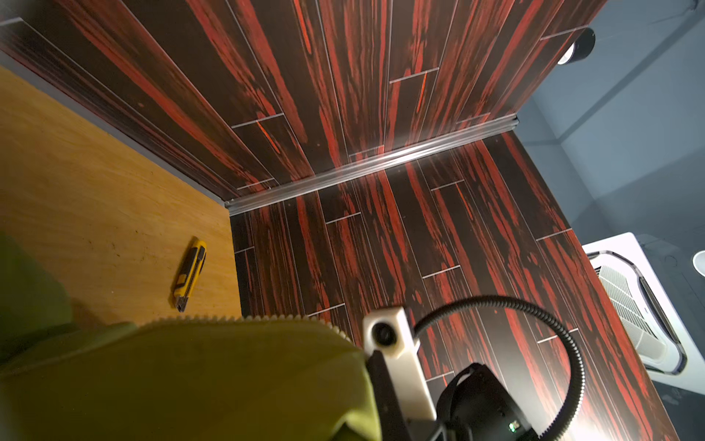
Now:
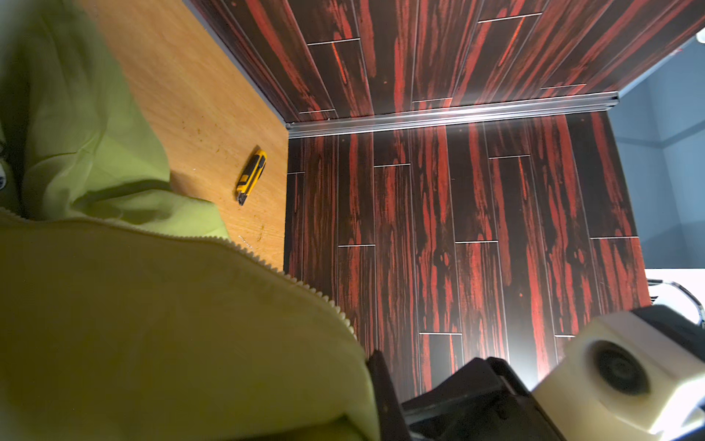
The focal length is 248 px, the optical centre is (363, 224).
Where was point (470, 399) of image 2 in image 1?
moved
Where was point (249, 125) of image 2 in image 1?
[181, 218]
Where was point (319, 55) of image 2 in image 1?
[245, 134]
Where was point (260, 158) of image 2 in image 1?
[198, 249]
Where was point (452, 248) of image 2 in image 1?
[420, 284]
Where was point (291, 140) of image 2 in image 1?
[233, 217]
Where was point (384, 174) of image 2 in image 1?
[337, 229]
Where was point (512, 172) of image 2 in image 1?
[454, 198]
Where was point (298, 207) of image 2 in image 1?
[254, 286]
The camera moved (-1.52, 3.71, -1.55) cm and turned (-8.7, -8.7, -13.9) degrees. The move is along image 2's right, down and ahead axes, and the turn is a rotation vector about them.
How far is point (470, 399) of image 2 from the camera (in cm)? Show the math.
In image 1: it moved, so can't triangulate
Depth ≈ 13.7 cm
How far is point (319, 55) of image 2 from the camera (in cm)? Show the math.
In image 1: (245, 134)
Lens distortion: small, but non-square pixels can throw off triangulation
Depth ≈ 53.5 cm
